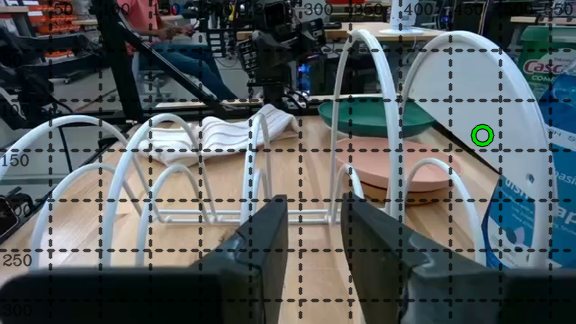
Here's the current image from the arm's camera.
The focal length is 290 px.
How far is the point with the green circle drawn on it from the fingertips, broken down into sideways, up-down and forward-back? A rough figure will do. 0.10 metres right, then 0.01 metres up, then 0.06 metres forward
